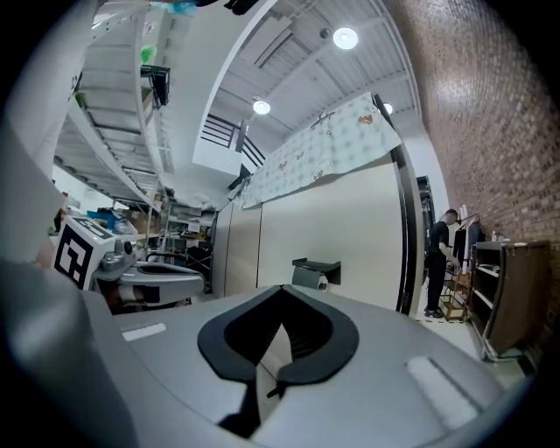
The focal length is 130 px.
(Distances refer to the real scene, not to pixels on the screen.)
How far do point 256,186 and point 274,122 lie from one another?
17.763ft

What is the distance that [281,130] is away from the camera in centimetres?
537.3

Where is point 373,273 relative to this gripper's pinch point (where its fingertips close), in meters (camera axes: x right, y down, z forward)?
(0.322, 0.127, 0.268)

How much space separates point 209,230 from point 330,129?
379.1 centimetres

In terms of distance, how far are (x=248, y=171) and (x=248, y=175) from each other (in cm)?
14.2

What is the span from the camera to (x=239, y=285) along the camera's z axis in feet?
4.172

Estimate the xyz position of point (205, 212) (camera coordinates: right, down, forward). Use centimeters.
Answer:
(-215.4, -23.5, 350.0)

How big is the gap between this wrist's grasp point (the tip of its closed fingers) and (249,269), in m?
1.112

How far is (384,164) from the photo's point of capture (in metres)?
0.384

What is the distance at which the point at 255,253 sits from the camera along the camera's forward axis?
1.065 metres

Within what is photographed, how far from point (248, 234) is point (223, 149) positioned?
2768 mm

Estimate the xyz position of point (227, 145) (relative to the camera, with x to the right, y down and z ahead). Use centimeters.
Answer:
(-139.5, -200.4, 312.9)

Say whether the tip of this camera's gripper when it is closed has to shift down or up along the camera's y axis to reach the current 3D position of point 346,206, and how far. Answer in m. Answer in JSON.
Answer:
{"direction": "up", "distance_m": 0.107}

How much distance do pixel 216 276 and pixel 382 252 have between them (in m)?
2.428

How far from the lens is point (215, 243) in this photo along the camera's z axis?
7.913 ft

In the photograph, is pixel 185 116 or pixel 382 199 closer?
pixel 382 199

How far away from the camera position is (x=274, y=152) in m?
1.035

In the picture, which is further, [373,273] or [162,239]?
[162,239]

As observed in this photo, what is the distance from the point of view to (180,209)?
3.133 metres

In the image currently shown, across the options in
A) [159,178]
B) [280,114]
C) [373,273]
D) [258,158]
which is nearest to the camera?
[373,273]

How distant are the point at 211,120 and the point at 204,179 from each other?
1746 mm

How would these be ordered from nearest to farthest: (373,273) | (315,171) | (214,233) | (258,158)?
(373,273) → (315,171) → (214,233) → (258,158)

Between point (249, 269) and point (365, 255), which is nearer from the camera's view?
point (365, 255)

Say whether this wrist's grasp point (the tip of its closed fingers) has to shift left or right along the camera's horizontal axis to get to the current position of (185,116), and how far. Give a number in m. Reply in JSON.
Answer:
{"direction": "left", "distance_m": 1.254}

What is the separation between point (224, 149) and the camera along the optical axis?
115.37 inches

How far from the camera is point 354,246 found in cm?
44.6

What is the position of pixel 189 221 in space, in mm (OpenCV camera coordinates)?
(-2506, 41, 3236)
